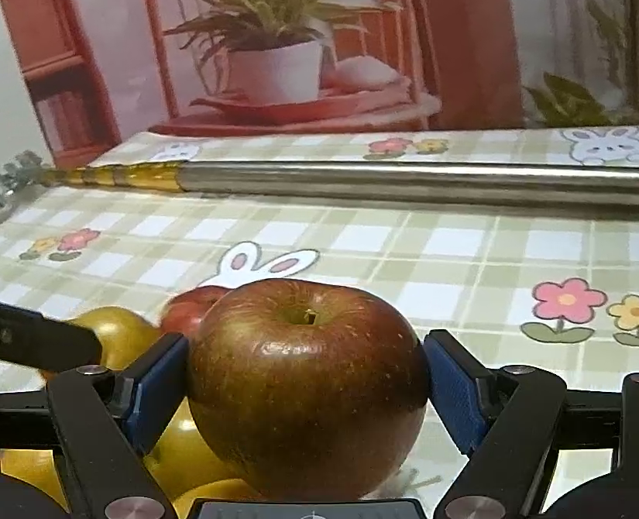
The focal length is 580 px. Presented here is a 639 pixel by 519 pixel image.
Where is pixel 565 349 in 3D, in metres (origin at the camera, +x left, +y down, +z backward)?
(-0.121, 0.046, -0.265)

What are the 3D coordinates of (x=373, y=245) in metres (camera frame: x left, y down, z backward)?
(-0.036, -0.009, -0.391)

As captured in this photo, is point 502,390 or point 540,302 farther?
point 540,302

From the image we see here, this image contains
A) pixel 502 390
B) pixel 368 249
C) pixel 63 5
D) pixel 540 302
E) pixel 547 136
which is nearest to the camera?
pixel 502 390

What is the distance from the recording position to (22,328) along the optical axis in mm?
172

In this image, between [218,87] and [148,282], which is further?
[218,87]

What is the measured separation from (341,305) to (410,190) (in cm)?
29.9

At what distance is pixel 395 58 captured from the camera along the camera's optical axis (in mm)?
717

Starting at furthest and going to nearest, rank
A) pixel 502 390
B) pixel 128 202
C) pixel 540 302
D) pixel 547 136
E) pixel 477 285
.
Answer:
pixel 128 202 → pixel 547 136 → pixel 477 285 → pixel 540 302 → pixel 502 390

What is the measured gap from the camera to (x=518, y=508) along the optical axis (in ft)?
0.196

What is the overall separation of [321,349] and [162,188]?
0.463 metres

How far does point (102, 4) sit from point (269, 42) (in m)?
0.292

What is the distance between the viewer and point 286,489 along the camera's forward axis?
0.122 m

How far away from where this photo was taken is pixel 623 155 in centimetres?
41.9

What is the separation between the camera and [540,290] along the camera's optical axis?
30.8 cm

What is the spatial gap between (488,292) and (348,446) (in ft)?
0.729

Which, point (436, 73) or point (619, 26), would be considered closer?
point (619, 26)

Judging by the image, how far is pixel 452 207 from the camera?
408mm

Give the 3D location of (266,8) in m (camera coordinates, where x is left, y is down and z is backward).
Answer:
(0.072, -0.338, -0.730)

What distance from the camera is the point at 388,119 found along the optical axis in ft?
2.520

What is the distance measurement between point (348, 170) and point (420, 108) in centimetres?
35.2

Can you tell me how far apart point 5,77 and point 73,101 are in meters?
0.534

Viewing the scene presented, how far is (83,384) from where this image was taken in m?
0.090
